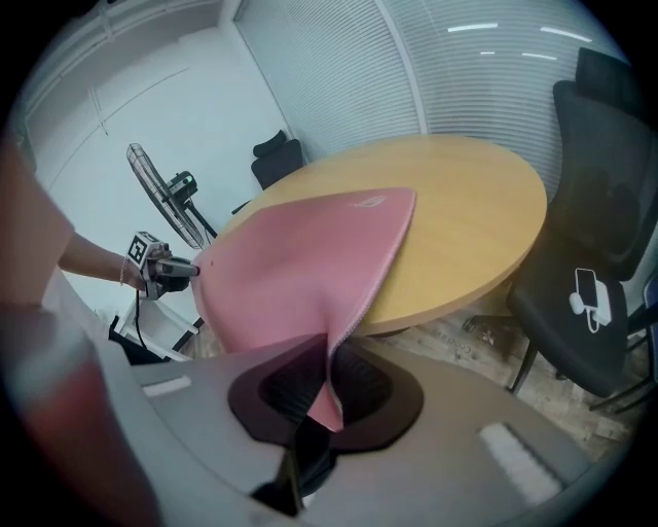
Between the point at (455, 307) and the point at (355, 121), what's the distance (mm)? Approx. 1097 mm
Tell me the distance from the viewpoint to the point at (455, 307). [mm] Approx. 91 mm
is the point at (366, 231) closer than 100 mm to the camera
(yes/no) No
How far does the point at (228, 205) lie from the point of view of this shot (mm)? Approx. 1286 mm
How far is the point at (366, 231) located from the point at (227, 178) (mm)? Approx. 1611 mm
Which is closer to where the photo was taken from, the point at (355, 121) or the point at (402, 279)? The point at (402, 279)
